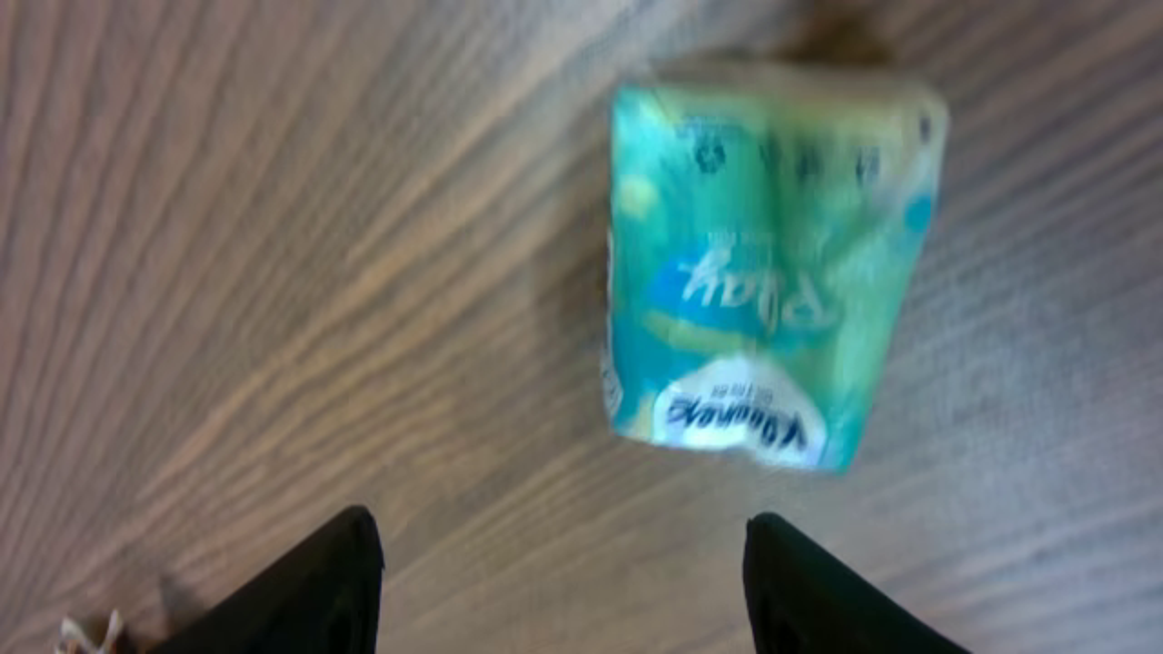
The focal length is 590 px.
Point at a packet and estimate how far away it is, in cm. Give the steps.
Position in the image: (773, 184)
Edges: (608, 250), (909, 276)
Span in the image = √((909 − 608)² + (276 − 250)²) = 302 px
True span ≈ 5.3 cm
Depth = focal length × true span ÷ span in the image = 590 × 5.3 ÷ 302 = 10.4 cm
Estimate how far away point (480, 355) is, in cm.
16.3
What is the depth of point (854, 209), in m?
0.093
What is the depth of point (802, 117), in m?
0.092
